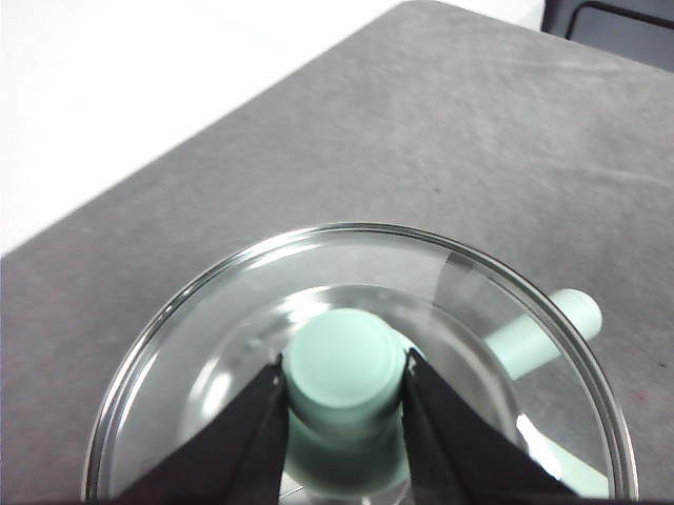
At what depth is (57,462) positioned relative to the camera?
1.136 feet

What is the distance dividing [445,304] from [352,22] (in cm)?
62.9

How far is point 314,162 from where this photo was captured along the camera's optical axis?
53.8 centimetres

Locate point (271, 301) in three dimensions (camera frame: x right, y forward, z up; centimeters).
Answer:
(-2.9, 19.0, -1.9)

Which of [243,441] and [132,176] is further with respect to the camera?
[132,176]

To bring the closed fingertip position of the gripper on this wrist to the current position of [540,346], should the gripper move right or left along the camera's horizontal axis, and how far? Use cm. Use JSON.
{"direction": "right", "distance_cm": 6.8}

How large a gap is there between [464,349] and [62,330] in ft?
1.225

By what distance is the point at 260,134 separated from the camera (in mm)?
572

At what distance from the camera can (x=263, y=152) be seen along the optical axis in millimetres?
552

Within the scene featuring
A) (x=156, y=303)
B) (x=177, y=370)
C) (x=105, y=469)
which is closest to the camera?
(x=105, y=469)

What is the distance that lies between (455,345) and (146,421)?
0.111 m

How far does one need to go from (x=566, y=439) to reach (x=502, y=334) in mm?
205

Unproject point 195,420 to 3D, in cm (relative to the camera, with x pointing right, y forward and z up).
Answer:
(-5.1, 16.3, -5.7)

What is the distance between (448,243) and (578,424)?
22.9 cm

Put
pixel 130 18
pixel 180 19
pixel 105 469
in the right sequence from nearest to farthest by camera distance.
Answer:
1. pixel 105 469
2. pixel 130 18
3. pixel 180 19

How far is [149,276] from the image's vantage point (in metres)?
0.446

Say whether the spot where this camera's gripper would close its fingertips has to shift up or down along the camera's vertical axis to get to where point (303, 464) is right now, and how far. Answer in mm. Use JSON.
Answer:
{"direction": "down", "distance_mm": 23}

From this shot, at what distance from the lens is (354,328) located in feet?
0.390

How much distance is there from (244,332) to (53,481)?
0.869 feet

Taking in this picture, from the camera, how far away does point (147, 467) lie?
0.496ft

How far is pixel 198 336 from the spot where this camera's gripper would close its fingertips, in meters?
0.077

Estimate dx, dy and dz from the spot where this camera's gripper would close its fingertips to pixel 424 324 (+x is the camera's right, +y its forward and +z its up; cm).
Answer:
(3.0, 6.2, 0.2)

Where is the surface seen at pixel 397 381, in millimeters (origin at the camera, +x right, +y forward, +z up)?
(12, 109, -29)

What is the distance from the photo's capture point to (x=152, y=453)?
15.4 cm

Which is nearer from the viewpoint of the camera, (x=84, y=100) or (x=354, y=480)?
(x=354, y=480)

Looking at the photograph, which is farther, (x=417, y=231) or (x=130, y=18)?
(x=130, y=18)

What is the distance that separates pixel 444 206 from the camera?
0.491 meters
